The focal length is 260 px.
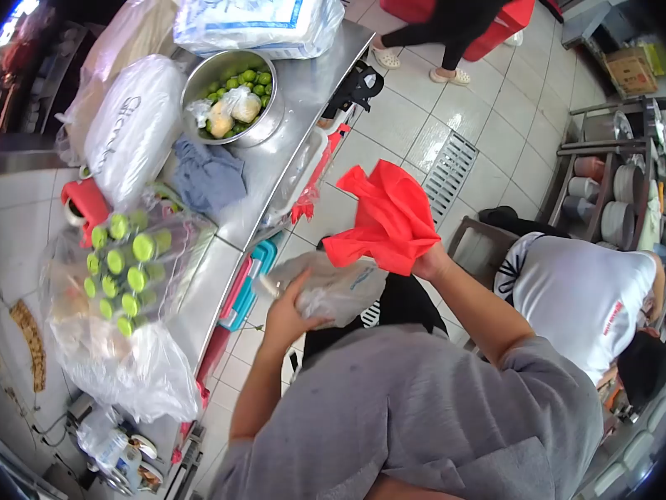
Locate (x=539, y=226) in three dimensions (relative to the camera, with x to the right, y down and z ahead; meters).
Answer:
(1.248, -0.145, 1.171)

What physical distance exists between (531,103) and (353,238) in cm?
165.1

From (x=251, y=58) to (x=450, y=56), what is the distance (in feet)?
3.325

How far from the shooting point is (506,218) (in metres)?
1.191

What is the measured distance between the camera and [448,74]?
996mm

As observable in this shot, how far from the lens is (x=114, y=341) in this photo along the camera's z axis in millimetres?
433

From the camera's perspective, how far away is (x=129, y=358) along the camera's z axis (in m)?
0.449

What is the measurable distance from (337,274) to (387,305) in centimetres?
25.4

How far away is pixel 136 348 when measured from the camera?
17.92 inches

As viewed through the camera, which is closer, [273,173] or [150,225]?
[150,225]

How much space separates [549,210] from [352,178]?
1.486 metres

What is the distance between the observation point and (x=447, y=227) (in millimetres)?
1254

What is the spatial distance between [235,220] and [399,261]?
32.3 cm

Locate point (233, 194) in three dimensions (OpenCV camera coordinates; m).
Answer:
(-0.184, -0.103, 0.442)

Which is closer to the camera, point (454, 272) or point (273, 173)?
point (454, 272)

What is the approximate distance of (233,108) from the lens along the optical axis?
1.229ft

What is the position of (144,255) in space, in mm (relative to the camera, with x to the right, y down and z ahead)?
(-284, 8, 309)

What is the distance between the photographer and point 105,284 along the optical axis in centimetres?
32.1

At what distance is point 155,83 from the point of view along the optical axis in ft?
0.932

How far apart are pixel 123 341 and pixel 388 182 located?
681mm
